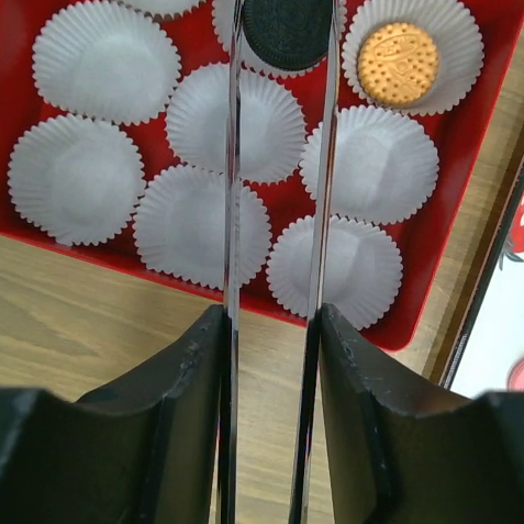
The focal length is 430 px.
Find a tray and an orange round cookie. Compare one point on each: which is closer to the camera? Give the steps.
Tray: at (8, 106), depth ≈ 22.6 cm
Orange round cookie: at (399, 56), depth ≈ 25.5 cm
Comparison: 22.6 < 25.5
Closer to the camera: tray
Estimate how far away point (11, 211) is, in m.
0.249
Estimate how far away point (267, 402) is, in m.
0.292
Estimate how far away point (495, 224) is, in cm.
28.4
